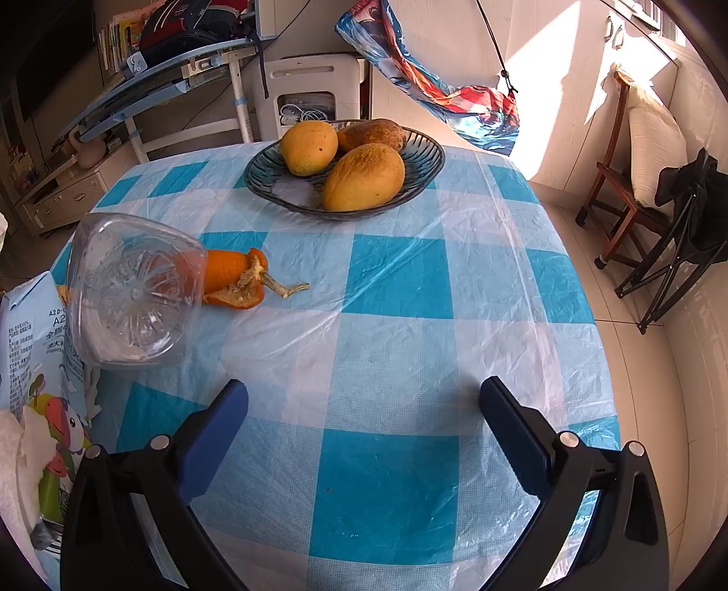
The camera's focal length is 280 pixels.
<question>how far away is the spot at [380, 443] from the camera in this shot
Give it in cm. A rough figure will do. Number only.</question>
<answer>10</answer>
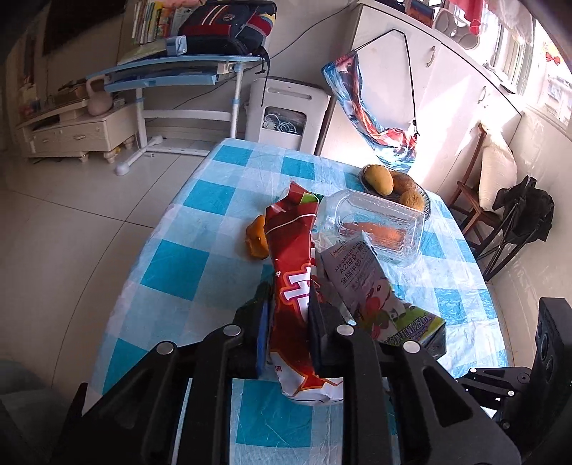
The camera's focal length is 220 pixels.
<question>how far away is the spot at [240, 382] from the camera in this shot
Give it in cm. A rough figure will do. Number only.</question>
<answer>13</answer>
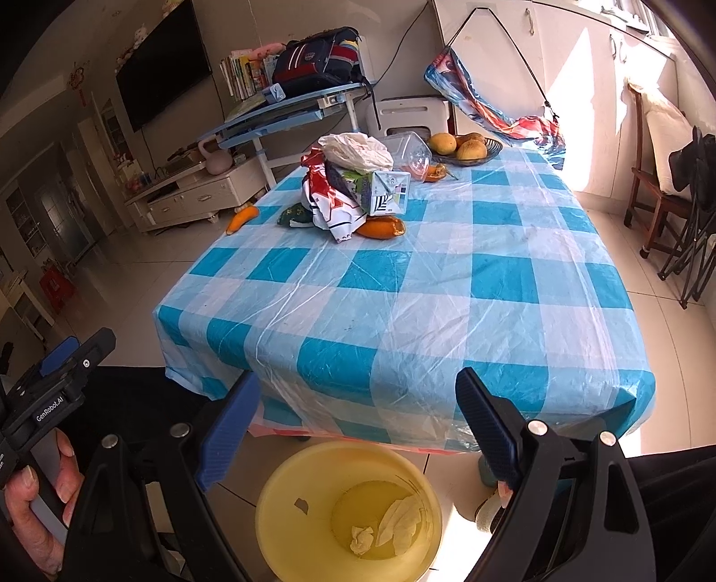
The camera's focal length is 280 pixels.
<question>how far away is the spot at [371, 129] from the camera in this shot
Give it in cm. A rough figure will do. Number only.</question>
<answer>105</answer>
